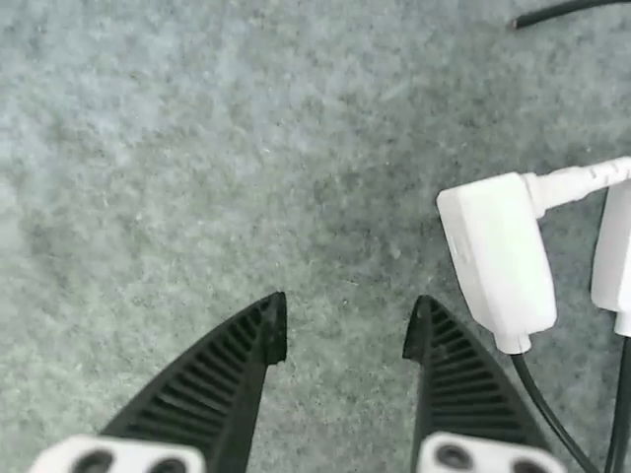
Tell me the distance from the viewpoint to point [140, 424]. Report lengths in mm. Digits only.
80

Estimate the distance that separates point [586, 146] and point [70, 67]. Report lengths in mm. Digits only.
193

which one is more distant point [586, 146] or point [154, 435]
point [586, 146]

